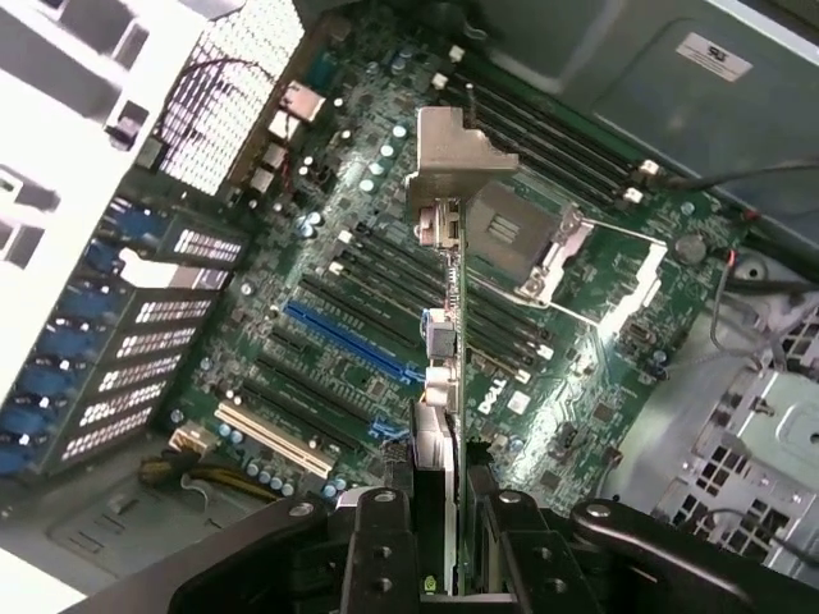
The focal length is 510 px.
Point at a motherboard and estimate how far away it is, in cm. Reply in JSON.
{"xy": [593, 267], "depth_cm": 33.7}
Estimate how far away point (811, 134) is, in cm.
23.4
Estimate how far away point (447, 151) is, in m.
0.12
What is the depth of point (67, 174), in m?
0.35
